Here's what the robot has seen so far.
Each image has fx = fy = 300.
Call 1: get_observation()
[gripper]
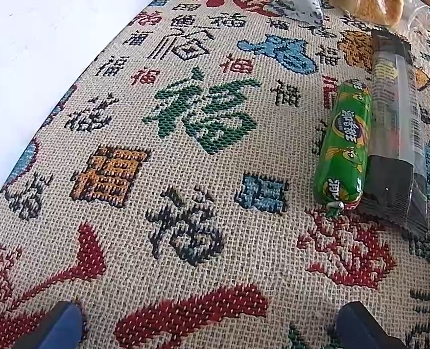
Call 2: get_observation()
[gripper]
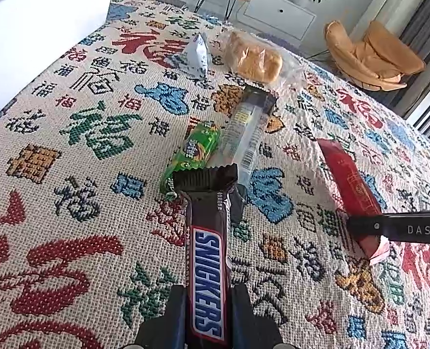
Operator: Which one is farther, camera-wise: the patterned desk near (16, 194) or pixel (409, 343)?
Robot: Pixel (409, 343).
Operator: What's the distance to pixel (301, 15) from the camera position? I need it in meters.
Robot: 2.441 m.
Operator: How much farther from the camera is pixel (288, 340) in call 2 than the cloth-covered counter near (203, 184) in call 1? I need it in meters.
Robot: 0.029 m.
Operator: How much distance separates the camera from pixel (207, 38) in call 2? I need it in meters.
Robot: 0.477 m.
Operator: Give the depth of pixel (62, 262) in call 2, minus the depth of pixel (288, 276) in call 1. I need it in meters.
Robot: 0.039 m.
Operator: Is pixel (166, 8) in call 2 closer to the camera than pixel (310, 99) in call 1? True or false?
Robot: False.
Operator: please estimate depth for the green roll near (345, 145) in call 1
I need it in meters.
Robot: 0.128 m.
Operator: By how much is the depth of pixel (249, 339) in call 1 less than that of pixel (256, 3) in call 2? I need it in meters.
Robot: 2.306 m.
